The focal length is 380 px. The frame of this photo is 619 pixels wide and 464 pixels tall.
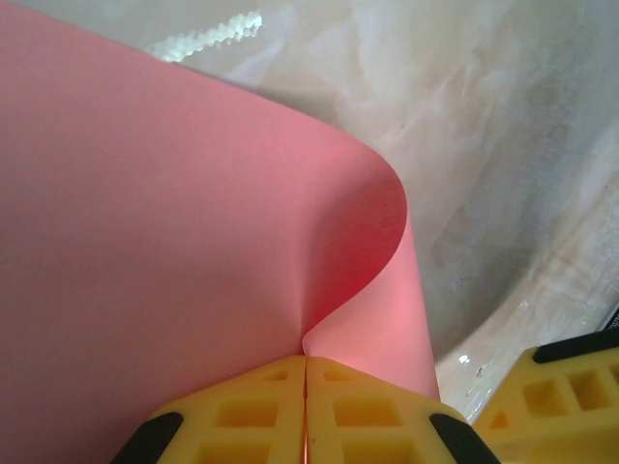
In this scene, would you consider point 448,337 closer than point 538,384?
No

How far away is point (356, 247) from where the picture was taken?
90 millimetres

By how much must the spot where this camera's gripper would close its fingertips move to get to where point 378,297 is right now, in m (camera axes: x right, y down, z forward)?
(0.019, -0.018, 0.008)

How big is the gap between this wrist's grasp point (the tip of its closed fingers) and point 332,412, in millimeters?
30

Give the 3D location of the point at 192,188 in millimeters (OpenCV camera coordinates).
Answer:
(-18, -8, 60)

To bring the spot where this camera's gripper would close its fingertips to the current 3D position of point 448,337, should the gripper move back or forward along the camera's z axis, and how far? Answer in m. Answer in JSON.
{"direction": "forward", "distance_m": 0.050}

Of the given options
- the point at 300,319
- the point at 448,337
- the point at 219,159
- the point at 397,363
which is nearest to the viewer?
the point at 219,159

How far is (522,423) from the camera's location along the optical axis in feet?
0.320

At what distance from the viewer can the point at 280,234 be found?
0.074m

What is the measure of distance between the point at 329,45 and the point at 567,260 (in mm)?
205

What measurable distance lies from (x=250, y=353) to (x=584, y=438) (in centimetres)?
8.2

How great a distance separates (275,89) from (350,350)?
0.221ft

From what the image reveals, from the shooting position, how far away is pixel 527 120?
0.413ft

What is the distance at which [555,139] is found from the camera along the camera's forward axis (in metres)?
0.145

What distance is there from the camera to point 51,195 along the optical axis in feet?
0.160

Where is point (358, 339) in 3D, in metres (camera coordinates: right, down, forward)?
(0.015, 0.028, 0.100)

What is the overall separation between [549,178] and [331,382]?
13.5cm

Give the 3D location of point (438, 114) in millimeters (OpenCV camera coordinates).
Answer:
(34, -30, 95)

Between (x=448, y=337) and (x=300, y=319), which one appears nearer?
(x=300, y=319)

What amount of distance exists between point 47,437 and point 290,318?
46mm

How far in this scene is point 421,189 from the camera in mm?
101

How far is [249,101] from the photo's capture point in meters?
0.062

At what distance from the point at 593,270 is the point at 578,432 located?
210 millimetres

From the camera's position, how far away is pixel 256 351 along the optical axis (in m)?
0.079

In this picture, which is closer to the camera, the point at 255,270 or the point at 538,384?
the point at 255,270

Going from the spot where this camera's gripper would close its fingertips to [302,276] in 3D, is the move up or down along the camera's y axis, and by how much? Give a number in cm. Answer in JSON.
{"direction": "up", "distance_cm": 2.5}

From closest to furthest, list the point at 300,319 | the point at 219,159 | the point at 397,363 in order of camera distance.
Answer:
1. the point at 219,159
2. the point at 300,319
3. the point at 397,363
